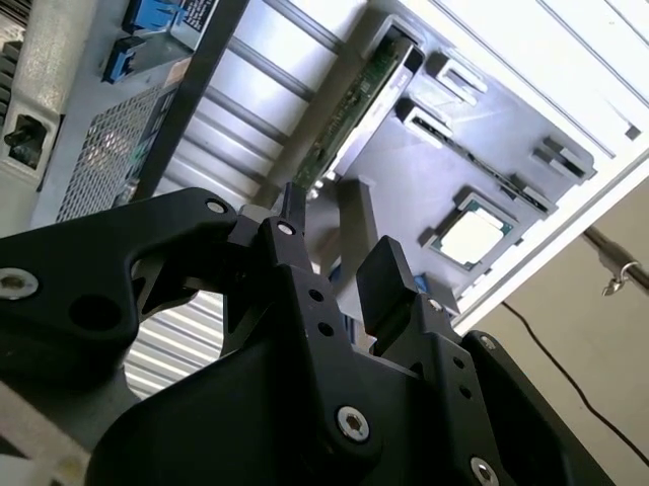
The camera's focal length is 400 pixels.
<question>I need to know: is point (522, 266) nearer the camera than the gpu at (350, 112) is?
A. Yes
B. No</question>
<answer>B.</answer>
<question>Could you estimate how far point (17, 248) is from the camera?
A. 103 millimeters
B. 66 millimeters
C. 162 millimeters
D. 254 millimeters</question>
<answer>B.</answer>
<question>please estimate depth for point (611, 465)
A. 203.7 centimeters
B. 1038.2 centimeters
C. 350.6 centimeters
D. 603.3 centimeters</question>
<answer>A.</answer>
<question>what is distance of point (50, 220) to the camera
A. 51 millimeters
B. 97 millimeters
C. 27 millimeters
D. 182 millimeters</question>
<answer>D.</answer>
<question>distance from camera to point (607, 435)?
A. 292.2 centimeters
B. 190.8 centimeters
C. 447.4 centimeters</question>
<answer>B.</answer>
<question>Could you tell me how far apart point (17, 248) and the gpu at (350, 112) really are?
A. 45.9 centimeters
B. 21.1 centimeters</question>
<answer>B.</answer>
